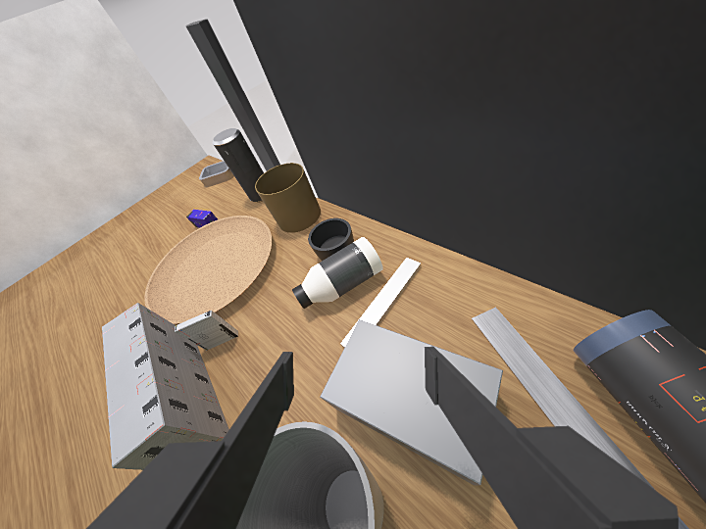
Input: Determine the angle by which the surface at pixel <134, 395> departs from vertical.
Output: about 90 deg
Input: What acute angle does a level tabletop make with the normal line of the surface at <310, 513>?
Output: about 8 deg
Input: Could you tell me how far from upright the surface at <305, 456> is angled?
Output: about 7 deg
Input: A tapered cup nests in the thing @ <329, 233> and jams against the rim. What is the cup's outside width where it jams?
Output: about 6 cm
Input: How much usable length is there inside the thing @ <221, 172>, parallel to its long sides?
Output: about 7 cm
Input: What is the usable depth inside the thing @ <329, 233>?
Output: about 3 cm
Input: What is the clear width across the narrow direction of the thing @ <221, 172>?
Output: about 5 cm
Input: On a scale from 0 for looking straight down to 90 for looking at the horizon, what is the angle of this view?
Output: about 41 deg
